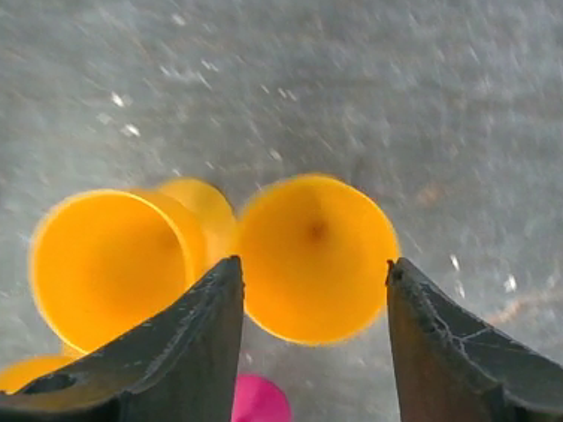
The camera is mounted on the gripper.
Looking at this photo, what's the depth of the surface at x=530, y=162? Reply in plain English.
The distance from the camera to the surface at x=530, y=162 is 43.1 centimeters.
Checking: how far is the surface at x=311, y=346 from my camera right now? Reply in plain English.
The surface at x=311, y=346 sits 46.1 centimeters from the camera.
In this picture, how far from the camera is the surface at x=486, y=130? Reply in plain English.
The distance from the camera to the surface at x=486, y=130 is 43.1 centimeters.
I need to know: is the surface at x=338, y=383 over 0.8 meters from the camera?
no
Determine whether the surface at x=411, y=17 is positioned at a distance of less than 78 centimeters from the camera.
yes
